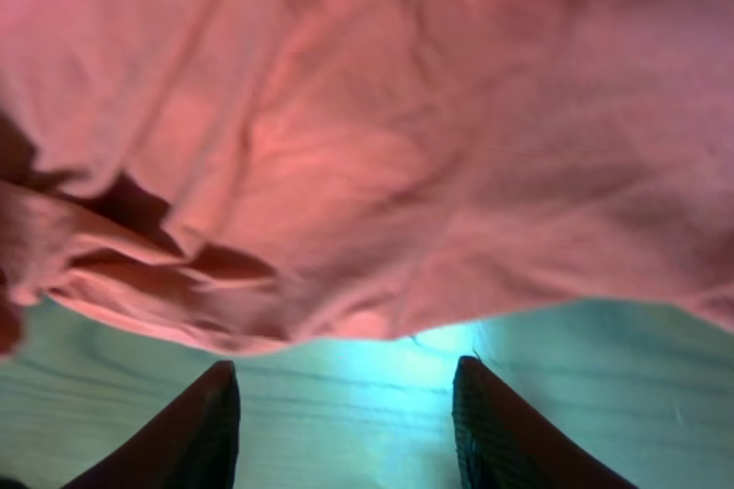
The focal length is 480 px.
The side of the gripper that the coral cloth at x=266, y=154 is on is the left.
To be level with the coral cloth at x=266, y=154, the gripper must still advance 0.160 meters.
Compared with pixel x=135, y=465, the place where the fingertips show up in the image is higher.
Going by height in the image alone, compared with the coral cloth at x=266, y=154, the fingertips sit lower.
